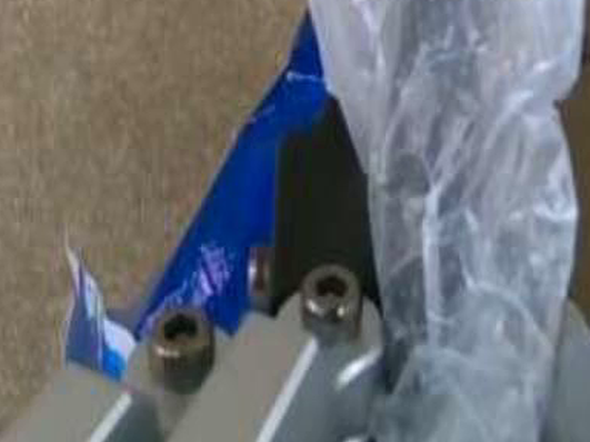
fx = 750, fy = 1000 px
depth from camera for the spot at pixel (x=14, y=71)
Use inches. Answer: 18 in
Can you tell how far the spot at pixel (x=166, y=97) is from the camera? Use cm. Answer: 46 cm
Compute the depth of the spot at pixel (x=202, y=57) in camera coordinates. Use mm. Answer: 467 mm
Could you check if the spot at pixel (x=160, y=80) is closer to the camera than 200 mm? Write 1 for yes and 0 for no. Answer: 0
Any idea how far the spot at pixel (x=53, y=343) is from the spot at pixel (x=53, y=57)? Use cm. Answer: 13 cm
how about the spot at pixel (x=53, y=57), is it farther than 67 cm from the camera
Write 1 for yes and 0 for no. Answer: 0
